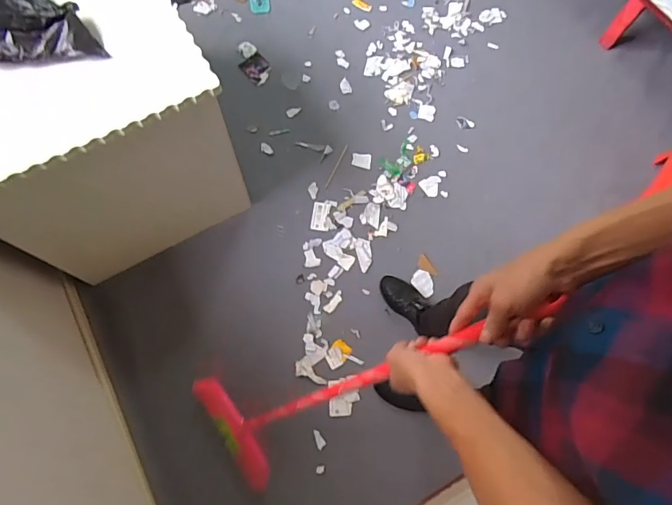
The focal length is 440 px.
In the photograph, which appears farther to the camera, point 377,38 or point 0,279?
point 377,38

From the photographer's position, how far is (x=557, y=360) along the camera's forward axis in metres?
0.394

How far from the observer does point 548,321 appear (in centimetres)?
44.8

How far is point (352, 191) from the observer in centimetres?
153.5

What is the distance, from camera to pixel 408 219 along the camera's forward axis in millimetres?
1503

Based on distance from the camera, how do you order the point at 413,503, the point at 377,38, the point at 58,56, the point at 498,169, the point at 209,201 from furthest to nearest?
the point at 377,38 → the point at 498,169 → the point at 209,201 → the point at 413,503 → the point at 58,56

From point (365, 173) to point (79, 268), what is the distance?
3.128 feet

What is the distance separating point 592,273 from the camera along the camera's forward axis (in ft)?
1.421

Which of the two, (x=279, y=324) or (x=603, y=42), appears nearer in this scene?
(x=279, y=324)

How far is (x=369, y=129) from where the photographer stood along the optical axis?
1.621m

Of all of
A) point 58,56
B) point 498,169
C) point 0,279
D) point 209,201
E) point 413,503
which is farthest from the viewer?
point 498,169

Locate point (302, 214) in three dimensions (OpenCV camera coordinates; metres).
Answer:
(-0.116, -0.129, 1.503)

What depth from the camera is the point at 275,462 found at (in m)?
1.235

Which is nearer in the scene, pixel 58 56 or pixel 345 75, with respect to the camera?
pixel 58 56

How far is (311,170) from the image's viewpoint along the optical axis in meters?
1.557

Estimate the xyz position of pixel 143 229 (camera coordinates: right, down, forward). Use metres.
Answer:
(-0.573, -0.069, 1.314)

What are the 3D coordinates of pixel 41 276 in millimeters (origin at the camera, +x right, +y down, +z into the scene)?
(-804, 66, 1206)

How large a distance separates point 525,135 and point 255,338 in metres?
1.229

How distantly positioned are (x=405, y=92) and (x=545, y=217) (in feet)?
2.252

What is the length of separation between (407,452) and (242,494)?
0.476 m

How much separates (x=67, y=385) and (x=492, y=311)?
3.575ft

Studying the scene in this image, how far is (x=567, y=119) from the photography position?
5.599 ft

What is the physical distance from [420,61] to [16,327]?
1.589 m
